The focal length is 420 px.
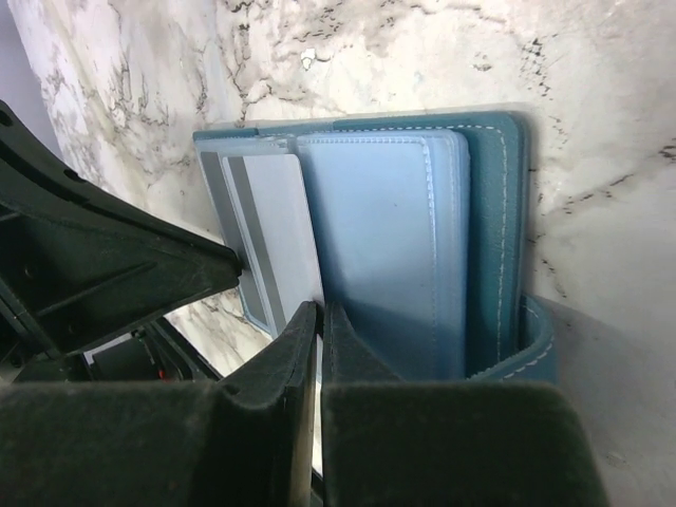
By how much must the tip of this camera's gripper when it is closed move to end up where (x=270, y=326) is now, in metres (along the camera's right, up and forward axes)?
(-0.027, -0.014, 0.045)

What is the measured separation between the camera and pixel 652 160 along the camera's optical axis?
0.232 ft

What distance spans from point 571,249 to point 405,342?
0.054 meters

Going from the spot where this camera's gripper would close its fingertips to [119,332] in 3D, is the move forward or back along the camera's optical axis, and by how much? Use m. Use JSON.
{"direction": "forward", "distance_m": 0.033}

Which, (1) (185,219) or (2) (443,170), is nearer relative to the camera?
(2) (443,170)

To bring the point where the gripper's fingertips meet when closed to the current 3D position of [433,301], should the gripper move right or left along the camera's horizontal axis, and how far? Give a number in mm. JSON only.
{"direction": "right", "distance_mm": 30}

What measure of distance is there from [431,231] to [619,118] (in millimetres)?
44

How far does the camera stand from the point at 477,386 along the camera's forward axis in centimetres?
3.4

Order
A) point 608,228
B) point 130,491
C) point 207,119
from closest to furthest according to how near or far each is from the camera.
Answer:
point 130,491
point 608,228
point 207,119

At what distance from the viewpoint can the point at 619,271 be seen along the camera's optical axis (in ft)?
0.265

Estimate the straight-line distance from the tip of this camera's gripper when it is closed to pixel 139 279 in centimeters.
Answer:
8.5

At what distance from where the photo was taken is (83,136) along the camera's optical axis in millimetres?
419

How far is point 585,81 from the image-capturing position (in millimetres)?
74

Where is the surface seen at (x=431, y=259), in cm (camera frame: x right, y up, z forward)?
(2.3, -0.1, 10.4)

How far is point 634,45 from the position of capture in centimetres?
6.8

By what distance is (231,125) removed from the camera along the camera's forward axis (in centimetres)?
17.8

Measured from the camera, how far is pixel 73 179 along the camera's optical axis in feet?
0.579

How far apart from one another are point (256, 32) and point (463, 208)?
102mm

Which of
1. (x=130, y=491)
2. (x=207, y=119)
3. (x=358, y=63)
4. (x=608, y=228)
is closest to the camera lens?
(x=130, y=491)

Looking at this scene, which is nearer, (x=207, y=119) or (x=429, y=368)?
(x=429, y=368)

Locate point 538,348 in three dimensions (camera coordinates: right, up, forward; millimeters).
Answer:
(41, -19, 86)

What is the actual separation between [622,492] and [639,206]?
69 millimetres

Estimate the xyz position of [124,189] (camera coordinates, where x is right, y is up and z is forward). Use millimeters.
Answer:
(-192, 59, 365)

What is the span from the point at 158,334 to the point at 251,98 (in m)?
0.363

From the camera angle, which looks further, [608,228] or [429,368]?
[429,368]

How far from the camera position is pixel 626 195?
7.5 centimetres

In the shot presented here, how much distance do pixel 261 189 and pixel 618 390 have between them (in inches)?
4.91
